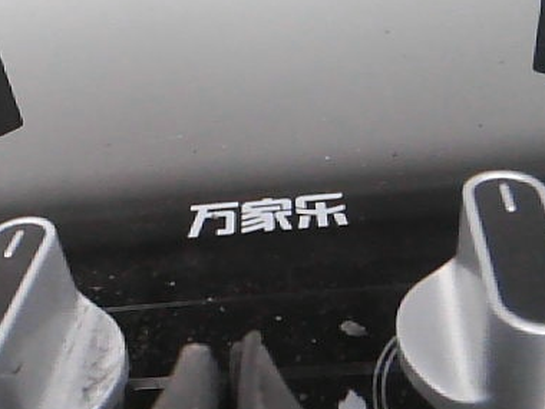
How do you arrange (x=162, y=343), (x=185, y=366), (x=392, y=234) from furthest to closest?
(x=392, y=234), (x=162, y=343), (x=185, y=366)

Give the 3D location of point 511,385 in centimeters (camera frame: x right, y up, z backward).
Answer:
(4.2, -3.2, -12.8)

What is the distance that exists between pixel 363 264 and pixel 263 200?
4.5 cm

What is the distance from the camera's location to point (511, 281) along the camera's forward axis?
127 mm

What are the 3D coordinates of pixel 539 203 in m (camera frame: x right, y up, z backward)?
(0.052, 0.000, -0.144)

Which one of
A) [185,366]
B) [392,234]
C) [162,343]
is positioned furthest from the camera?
[392,234]

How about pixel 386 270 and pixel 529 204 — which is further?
pixel 386 270

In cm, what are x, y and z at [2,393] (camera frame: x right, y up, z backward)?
(-5.1, -3.5, -13.0)

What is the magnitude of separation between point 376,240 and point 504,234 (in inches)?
2.89

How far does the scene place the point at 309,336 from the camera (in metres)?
0.180

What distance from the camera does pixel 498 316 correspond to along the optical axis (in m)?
0.122

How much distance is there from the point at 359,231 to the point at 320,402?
0.063 metres

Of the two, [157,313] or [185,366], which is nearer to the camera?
[185,366]

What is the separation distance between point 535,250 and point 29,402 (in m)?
0.100

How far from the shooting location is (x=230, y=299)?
194 millimetres

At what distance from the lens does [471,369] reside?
0.450ft

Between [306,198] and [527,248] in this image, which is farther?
[306,198]

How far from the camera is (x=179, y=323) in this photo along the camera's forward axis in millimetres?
188

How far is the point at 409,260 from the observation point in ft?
0.658

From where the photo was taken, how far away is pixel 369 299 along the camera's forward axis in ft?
0.621

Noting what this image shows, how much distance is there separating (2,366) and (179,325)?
63 millimetres

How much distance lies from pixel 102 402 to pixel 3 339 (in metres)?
0.028

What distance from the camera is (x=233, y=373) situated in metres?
0.098
